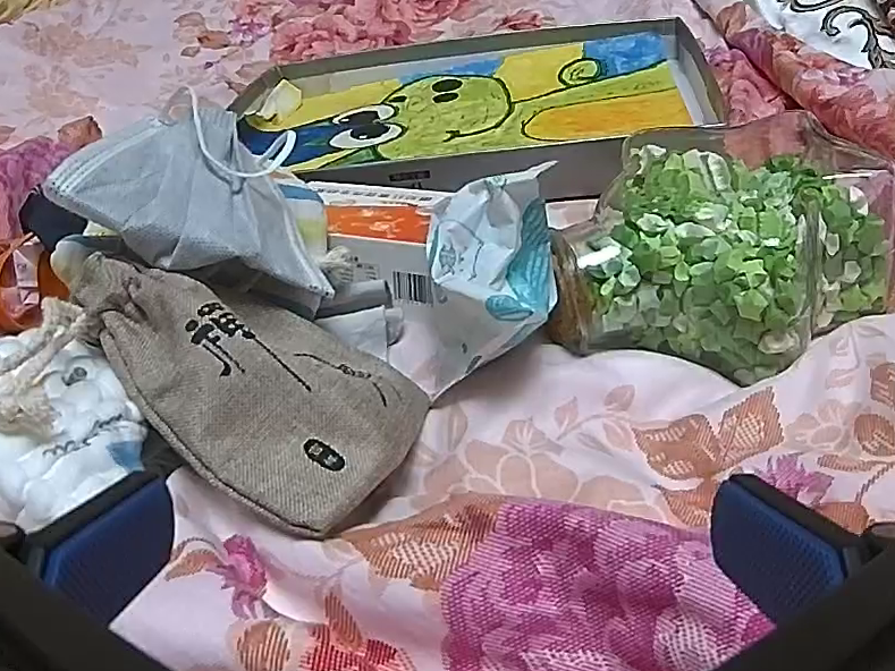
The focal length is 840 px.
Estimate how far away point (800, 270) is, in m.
0.322
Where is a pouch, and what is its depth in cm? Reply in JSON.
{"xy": [263, 398], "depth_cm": 27.9}
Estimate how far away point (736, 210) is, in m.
0.358
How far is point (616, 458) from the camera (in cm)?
30.8
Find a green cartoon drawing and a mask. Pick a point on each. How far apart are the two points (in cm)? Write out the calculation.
Green cartoon drawing: at (490, 115), depth ≈ 62.5 cm
Mask: at (195, 194), depth ≈ 31.8 cm
Difference across the image ≈ 15.9 cm
Depth difference = 62.5 − 31.8 = 30.7 cm
Distance = √(difference across the image² + depth difference²) = √(15.9² + 30.7²) = 34.6 cm
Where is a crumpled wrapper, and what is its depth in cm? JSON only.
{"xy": [490, 262], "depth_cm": 33.0}
